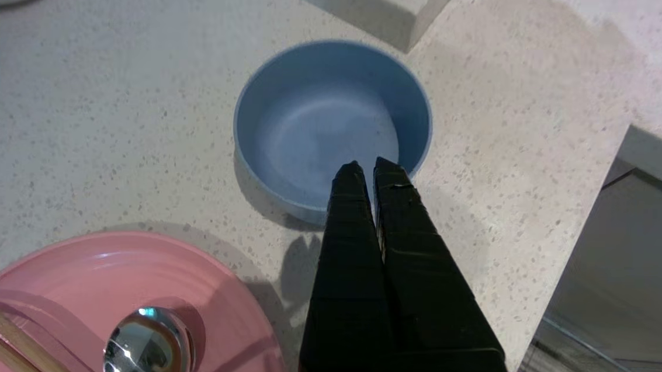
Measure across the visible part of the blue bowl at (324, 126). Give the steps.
True span ≈ 13.9 cm
Opposite edges: (238, 174), (414, 77)
Span in pixels = √((414 − 238)² + (174 − 77)²) = 201 px
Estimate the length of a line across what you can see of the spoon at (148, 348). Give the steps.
True span ≈ 4.6 cm
Opposite edges: (104, 351), (192, 347)
Span in pixels = √((192 − 104)² + (351 − 347)²) = 88 px
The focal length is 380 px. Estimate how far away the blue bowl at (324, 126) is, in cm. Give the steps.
Depth = focal length × true span / span in pixels = 380 × 13.9 / 201 = 26.3 cm
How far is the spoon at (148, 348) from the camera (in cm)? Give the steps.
Depth = focal length × true span / span in pixels = 380 × 4.6 / 88 = 19.9 cm
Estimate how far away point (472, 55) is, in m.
0.32
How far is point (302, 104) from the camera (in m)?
0.28
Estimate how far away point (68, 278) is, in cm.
23.2
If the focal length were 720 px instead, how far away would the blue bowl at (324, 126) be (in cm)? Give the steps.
Depth = focal length × true span / span in pixels = 720 × 13.9 / 201 = 49.8 cm
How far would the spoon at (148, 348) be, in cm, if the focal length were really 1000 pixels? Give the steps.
Depth = focal length × true span / span in pixels = 1000 × 4.6 / 88 = 52.3 cm
